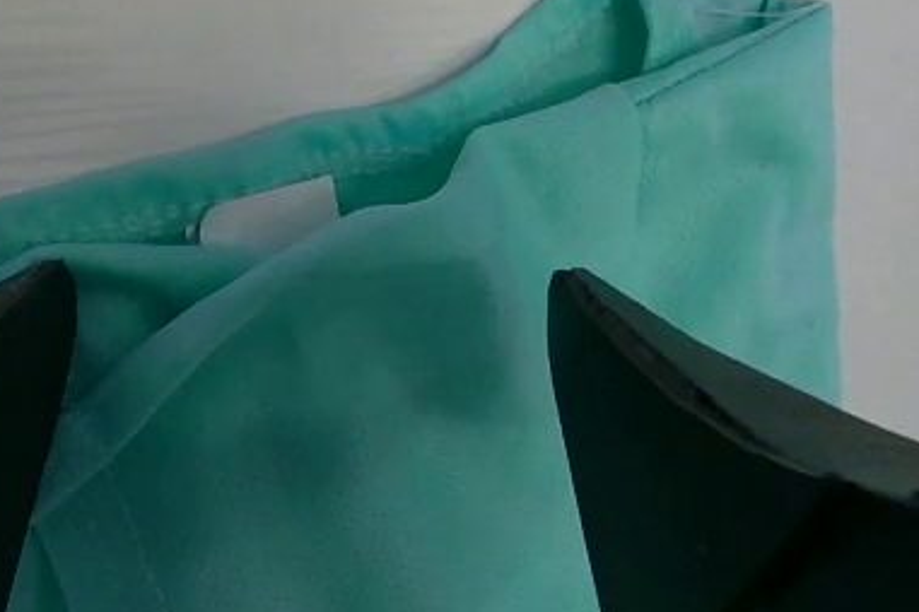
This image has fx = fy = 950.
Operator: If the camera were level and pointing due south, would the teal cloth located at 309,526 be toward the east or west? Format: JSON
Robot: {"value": "east"}
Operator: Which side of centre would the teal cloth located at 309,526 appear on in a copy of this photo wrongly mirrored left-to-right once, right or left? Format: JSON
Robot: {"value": "right"}
